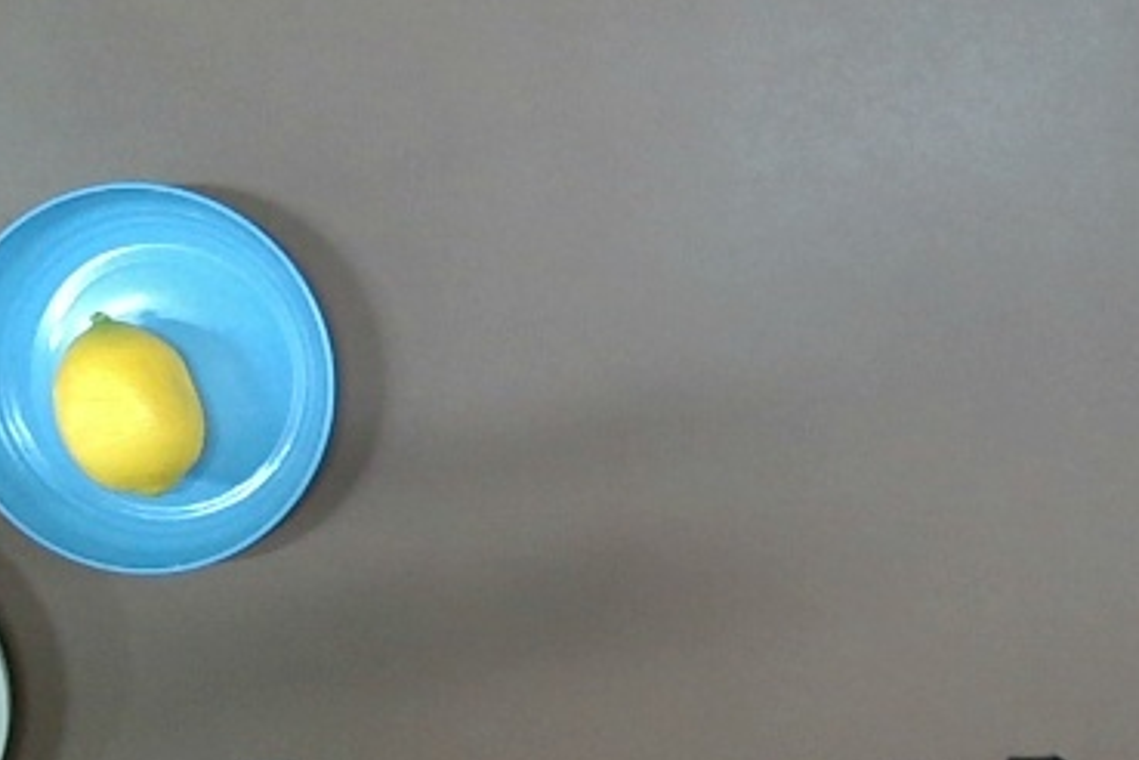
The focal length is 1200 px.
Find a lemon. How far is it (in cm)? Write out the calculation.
Position in the image: (128, 400)
Edge pixels: (68, 349), (186, 467)
Size in the image = √((186 − 68)² + (467 − 349)²) = 167 px
Actual size ≈ 7.8 cm
Depth = focal length × actual size ÷ size in the image = 1200 × 7.8 ÷ 167 = 56.0 cm
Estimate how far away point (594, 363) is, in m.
0.62
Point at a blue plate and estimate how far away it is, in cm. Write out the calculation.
Position in the image: (155, 257)
Edge pixels: (140, 183), (140, 573)
Size in the image = 573 − 183 = 390 px
Actual size ≈ 19.8 cm
Depth = focal length × actual size ÷ size in the image = 1200 × 19.8 ÷ 390 = 60.9 cm
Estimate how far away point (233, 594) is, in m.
0.63
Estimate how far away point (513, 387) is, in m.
0.62
